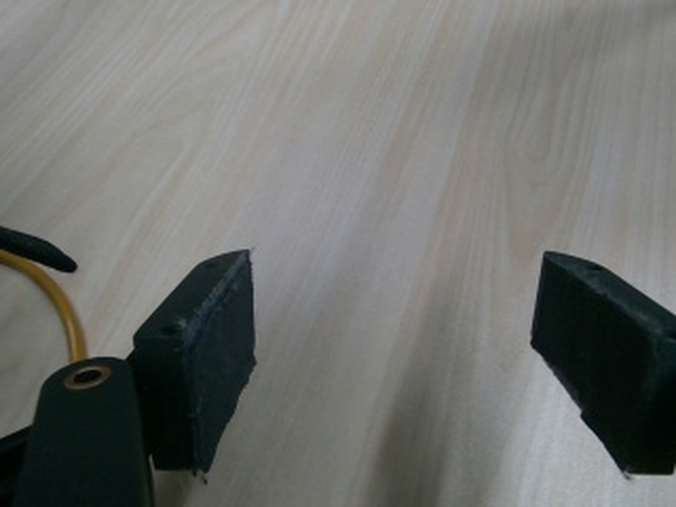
| point (x=170, y=163) or point (x=569, y=231) in front | point (x=569, y=231) |
| point (x=317, y=349) or point (x=191, y=53) in front | point (x=317, y=349) |
| point (x=60, y=282) or point (x=311, y=381) in front | point (x=311, y=381) |
| estimated 3D distance, point (x=465, y=214) to point (x=569, y=231) (cm) | 4.1 |
| point (x=465, y=214) observed depth (cm) | 18.8 |
| 3D distance between point (x=60, y=282) and point (x=191, y=53) (cm) | 14.3 |
